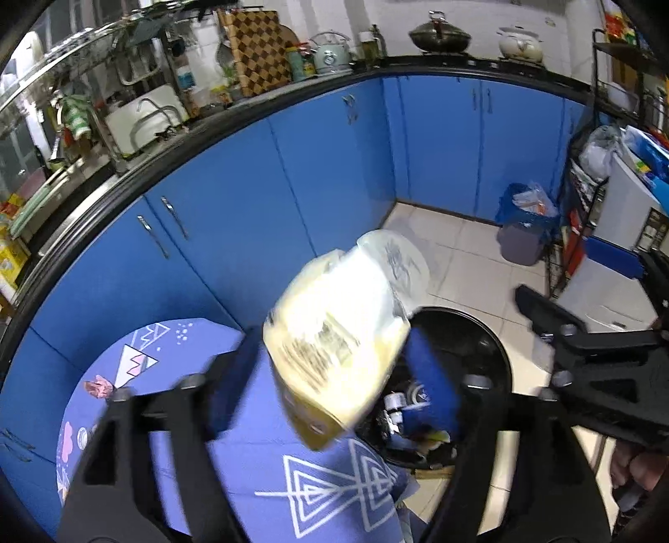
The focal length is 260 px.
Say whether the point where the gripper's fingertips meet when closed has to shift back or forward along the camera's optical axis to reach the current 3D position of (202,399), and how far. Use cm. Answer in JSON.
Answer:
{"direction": "back", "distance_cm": 6.2}

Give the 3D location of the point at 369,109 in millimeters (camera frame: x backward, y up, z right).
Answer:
(-933, 670, 152)

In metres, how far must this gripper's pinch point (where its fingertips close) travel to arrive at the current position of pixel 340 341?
0.041

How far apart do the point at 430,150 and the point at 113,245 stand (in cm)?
126.0

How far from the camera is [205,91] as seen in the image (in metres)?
0.772

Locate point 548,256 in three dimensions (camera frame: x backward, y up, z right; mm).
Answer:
(-831, 52, 934)

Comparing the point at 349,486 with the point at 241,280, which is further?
the point at 241,280

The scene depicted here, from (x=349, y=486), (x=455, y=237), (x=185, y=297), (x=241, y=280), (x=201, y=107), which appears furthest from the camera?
(x=455, y=237)

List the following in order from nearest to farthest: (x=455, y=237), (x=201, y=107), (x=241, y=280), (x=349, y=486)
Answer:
(x=349, y=486)
(x=241, y=280)
(x=201, y=107)
(x=455, y=237)

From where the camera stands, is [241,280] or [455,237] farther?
[455,237]

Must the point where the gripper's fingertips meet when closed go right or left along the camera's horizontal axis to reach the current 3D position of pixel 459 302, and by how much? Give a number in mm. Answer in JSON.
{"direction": "right", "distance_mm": 491}

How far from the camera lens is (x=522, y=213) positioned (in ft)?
2.632

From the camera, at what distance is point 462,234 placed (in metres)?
1.179

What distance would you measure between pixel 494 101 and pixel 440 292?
840 millimetres

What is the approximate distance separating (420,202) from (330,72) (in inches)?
34.25

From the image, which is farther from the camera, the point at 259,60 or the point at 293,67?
the point at 293,67

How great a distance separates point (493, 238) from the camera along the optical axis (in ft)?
3.654

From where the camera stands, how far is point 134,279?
409 mm

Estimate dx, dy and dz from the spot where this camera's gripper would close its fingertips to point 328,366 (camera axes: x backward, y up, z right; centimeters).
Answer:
(4.3, 0.0, -0.2)

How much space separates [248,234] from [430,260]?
809 millimetres

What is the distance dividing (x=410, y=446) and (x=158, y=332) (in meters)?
0.482

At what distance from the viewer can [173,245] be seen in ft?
1.552

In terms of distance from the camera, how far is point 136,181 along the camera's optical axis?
1.210ft

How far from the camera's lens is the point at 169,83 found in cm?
65.7

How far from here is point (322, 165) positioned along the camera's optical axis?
0.807m

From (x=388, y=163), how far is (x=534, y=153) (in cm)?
73.3

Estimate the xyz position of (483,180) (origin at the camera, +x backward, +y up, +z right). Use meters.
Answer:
(-1.025, 0.417, 0.710)
